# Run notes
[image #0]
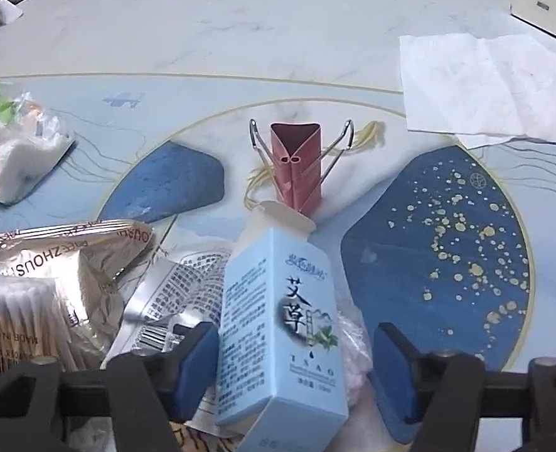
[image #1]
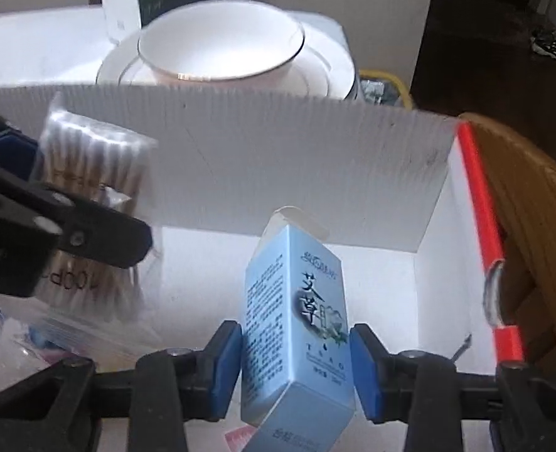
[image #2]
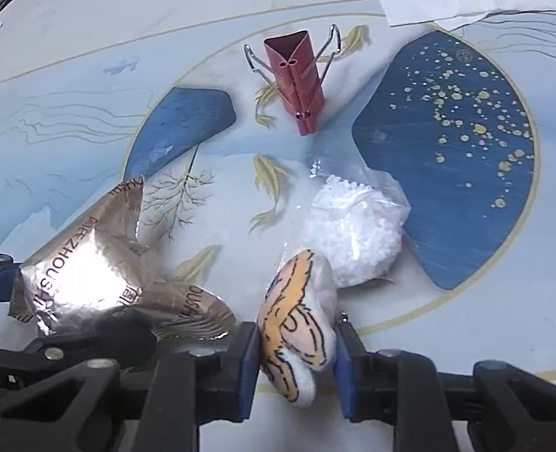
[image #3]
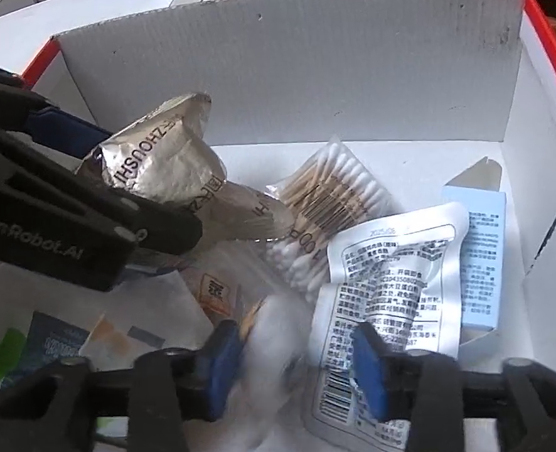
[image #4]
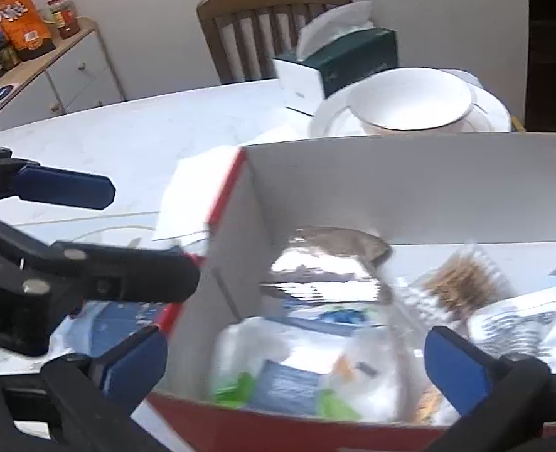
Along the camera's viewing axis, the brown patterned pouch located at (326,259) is 329 millimeters out.
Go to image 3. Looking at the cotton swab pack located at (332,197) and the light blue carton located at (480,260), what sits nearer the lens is the light blue carton.
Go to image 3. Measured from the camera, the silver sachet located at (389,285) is 190 millimeters away.
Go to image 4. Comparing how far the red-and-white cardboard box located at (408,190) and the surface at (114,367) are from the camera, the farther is the red-and-white cardboard box located at (408,190).
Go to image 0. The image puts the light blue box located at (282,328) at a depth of 129 millimeters.
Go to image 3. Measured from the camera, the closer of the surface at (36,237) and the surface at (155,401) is the surface at (155,401).
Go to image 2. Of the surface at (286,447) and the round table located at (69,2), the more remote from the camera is the round table located at (69,2).
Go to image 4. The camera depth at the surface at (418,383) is 259 millimeters.
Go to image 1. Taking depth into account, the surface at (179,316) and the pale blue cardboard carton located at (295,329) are 149 millimeters apart.
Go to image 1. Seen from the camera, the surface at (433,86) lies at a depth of 1814 millimeters.
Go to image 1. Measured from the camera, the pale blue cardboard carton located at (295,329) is 128 millimeters away.
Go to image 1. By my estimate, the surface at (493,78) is 1909 millimeters from the camera.
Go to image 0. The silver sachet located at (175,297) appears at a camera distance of 191 millimeters.
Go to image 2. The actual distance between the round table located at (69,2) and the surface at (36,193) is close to 340 millimeters.
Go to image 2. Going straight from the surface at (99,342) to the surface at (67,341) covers 13 millimeters.
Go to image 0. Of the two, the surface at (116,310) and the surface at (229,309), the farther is the surface at (116,310).
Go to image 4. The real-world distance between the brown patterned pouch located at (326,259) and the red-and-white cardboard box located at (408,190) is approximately 85 millimeters.
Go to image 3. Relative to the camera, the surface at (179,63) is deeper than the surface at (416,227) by 63 millimeters.
